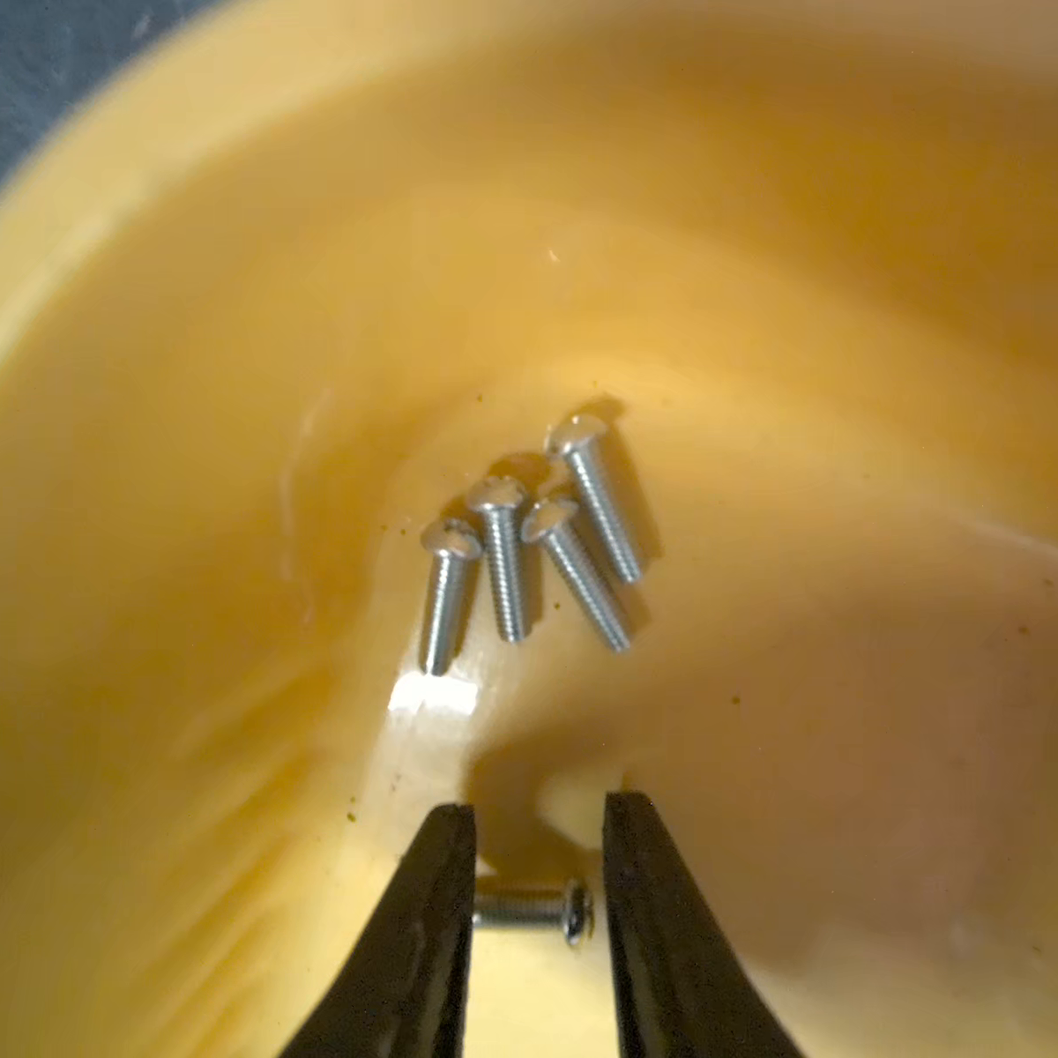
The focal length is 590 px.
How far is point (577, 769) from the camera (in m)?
0.096
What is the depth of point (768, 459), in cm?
8.7
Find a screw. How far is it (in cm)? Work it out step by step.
Position in the image: (496, 497)
Edge pixels: (496, 476), (498, 632)
Apparent size = √((498 - 496)² + (632 - 476)²) = 156 px
Actual size ≈ 2.3 cm
Depth = focal length × actual size / apparent size = 590 × 2.3 / 156 = 8.7 cm
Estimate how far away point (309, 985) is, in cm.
10.0
